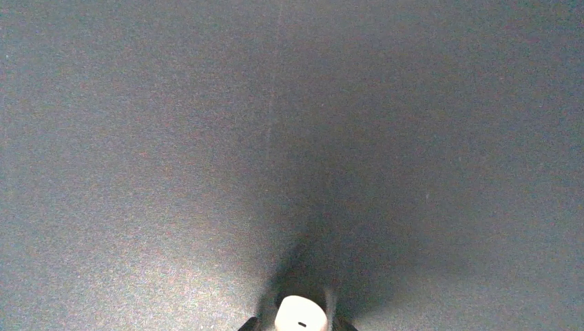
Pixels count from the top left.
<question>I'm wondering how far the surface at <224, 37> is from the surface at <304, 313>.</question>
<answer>My estimate is 0.099 m.</answer>
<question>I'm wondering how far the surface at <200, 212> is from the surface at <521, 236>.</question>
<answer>My estimate is 0.114 m.</answer>
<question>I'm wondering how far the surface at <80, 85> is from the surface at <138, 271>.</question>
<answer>My estimate is 0.072 m.</answer>
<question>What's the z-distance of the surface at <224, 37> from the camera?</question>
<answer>0.102 m, roughly.</answer>
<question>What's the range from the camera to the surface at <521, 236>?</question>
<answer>I'd say 0.103 m.</answer>
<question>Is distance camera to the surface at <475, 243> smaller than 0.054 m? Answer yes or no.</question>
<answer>No</answer>
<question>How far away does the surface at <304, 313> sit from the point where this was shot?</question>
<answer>Somewhere near 0.102 m.</answer>
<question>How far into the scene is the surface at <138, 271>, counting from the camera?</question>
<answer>Depth: 0.113 m.</answer>
